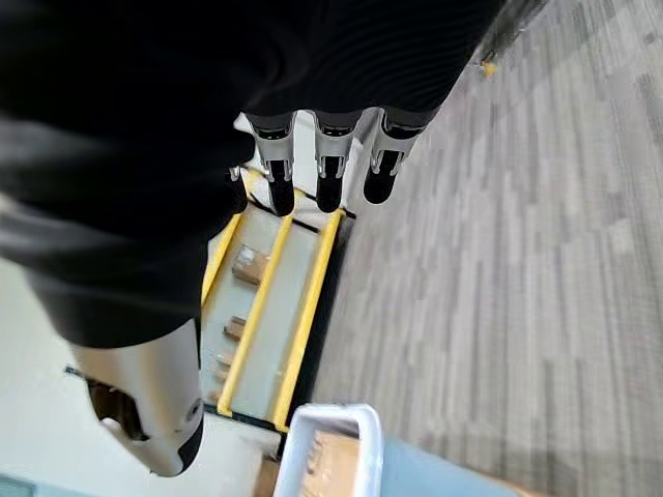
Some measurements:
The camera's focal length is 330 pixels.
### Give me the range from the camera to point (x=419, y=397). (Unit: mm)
969 millimetres.

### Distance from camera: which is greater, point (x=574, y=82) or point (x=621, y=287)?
Point (x=574, y=82).

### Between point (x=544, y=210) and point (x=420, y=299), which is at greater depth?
Point (x=420, y=299).

